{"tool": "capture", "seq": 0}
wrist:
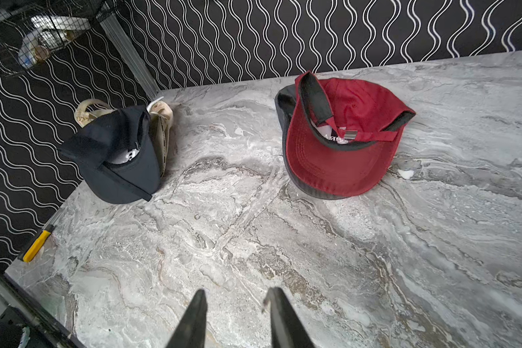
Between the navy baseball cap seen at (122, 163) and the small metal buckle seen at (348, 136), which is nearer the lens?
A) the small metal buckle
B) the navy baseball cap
A

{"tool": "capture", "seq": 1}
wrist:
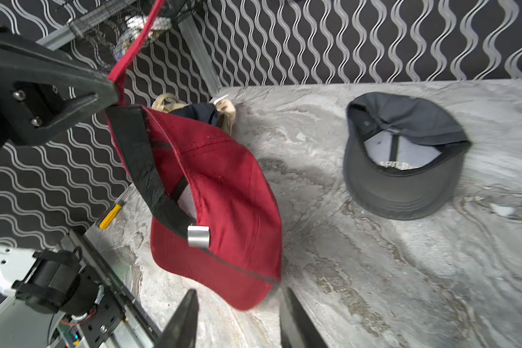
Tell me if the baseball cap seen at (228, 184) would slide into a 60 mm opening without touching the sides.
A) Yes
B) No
B

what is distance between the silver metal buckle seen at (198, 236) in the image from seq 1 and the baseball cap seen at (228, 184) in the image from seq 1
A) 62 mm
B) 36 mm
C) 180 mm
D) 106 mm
A

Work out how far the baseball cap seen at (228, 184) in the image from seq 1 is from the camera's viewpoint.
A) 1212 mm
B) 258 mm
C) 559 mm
B

